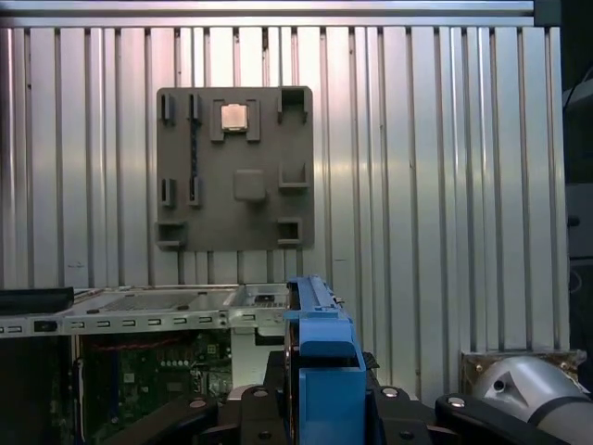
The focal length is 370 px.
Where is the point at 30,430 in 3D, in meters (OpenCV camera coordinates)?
(-0.312, 0.239, 0.428)

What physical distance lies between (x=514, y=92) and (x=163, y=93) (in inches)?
18.88

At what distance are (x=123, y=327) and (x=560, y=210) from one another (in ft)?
1.862

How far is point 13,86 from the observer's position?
48.4 cm

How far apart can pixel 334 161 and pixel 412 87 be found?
0.152 meters

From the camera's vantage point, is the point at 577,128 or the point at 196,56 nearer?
the point at 196,56

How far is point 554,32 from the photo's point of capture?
0.515m

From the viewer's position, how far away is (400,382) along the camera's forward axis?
1.639 ft

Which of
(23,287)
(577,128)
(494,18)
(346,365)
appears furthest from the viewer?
(577,128)

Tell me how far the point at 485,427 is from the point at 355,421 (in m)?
0.038

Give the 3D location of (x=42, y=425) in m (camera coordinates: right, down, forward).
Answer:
(-0.314, 0.246, 0.450)

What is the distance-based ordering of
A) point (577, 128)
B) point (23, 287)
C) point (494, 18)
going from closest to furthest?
point (23, 287) → point (494, 18) → point (577, 128)

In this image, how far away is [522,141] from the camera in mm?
511

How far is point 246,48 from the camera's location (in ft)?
1.633

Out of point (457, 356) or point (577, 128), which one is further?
point (577, 128)

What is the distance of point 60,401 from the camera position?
0.463 m

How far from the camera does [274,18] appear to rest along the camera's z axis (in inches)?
19.65

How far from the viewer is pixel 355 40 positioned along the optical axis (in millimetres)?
505

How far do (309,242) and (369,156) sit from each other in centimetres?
14.5

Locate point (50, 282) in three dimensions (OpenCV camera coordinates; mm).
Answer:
(-324, 72, 481)

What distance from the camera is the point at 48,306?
0.338 m

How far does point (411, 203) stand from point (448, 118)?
0.427 ft
